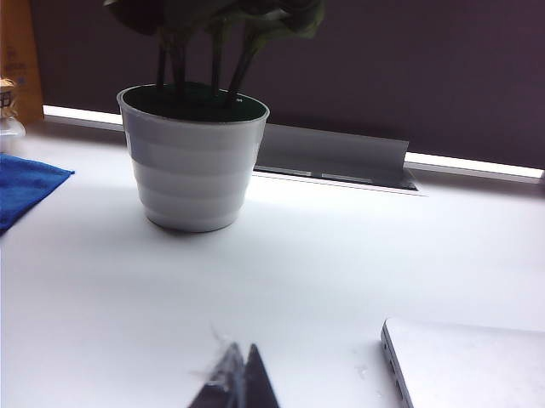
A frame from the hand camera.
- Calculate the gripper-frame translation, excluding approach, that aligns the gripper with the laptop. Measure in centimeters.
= right 13 and down 16
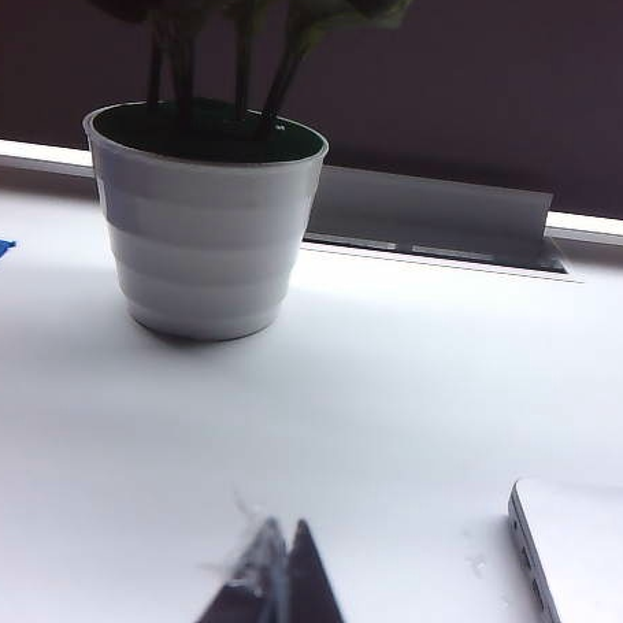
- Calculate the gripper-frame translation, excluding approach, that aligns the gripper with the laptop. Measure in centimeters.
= right 13 and down 16
